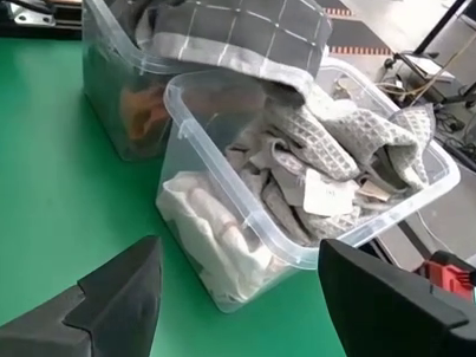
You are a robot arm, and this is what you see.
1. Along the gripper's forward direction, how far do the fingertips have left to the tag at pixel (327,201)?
About 123 millimeters.
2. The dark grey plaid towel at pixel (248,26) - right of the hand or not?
yes
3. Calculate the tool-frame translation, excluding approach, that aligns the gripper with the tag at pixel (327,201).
Shift 64 millimeters right and 38 millimeters down.
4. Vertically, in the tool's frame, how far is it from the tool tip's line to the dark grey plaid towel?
Estimate: 63 millimeters up.
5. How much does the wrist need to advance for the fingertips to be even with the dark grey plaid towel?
Around 159 millimeters forward.
